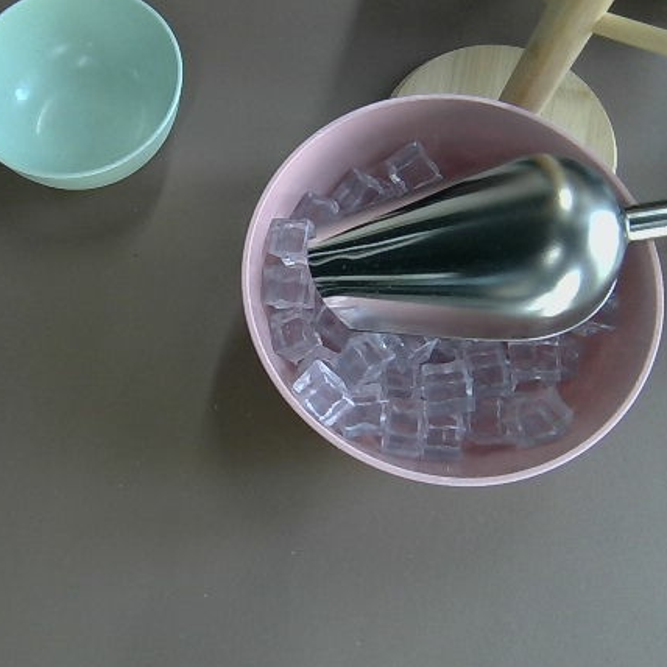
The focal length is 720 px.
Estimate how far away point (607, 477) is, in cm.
40.6
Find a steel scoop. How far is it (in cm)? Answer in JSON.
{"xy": [511, 254], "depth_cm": 33.3}
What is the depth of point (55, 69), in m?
0.476
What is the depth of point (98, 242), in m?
0.462
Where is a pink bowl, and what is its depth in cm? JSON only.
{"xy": [469, 133], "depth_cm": 38.7}
